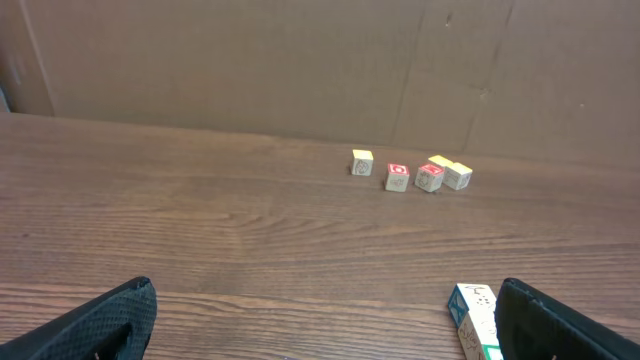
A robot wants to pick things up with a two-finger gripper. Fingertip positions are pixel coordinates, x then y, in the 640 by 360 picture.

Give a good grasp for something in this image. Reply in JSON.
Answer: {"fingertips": [[378, 172], [411, 196]]}

